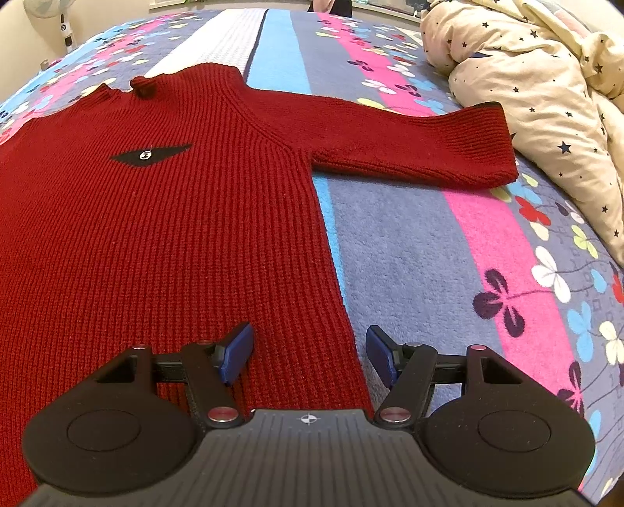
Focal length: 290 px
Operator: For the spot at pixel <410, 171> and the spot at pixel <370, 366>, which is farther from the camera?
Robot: The spot at pixel <410, 171>.
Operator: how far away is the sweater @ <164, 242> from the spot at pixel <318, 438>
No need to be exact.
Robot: Approx. 173 millimetres.
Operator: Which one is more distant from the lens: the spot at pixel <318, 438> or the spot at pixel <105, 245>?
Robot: The spot at pixel <105, 245>.
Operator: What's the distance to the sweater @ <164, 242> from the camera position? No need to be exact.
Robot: Approx. 182 millimetres.
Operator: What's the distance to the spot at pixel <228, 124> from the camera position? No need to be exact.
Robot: Approx. 260 millimetres.
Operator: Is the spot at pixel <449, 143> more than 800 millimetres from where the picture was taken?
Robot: No.
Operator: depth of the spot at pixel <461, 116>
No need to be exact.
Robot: Approx. 313 millimetres.
